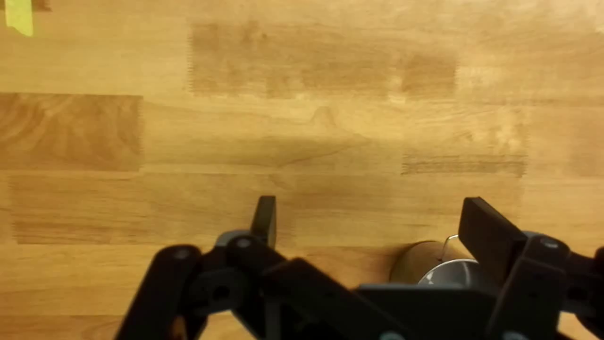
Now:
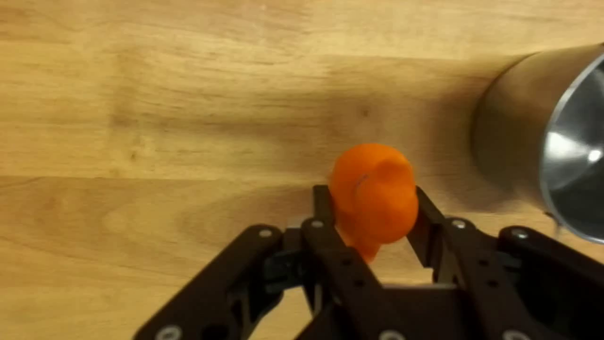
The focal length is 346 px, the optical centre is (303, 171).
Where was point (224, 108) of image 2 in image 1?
hidden
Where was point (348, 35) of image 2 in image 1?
[320, 237]
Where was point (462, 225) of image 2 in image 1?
on the gripper
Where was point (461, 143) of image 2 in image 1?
hidden
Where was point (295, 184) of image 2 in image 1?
hidden
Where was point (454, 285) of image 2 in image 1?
on the gripper
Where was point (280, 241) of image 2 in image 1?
on the gripper
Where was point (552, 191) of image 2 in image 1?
hidden
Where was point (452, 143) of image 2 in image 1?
hidden
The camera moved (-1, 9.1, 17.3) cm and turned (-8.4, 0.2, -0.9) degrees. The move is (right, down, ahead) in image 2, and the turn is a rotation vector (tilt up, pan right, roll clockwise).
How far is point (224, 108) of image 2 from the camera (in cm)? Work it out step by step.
Match in image 1: hidden, so can't triangulate
Depth ≈ 20.1 cm
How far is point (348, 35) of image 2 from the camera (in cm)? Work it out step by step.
Match in image 1: (320, 237)
Lens distortion: small
Without the rotation = (320, 237) rotated by (8.4, -0.2, 0.9) degrees = (318, 186)
Disparity in y = 186 - 35 = 151 px
Pixels from centre = 186 - 171 = 15 px
Depth = (focal length × move down - pixels from centre × move ahead) / disparity = (346 × 9.1 - 15 × 17.3) / 151 = (3148.6 - 259.5) / 151 = 2889.1 / 151 = 19.1 cm
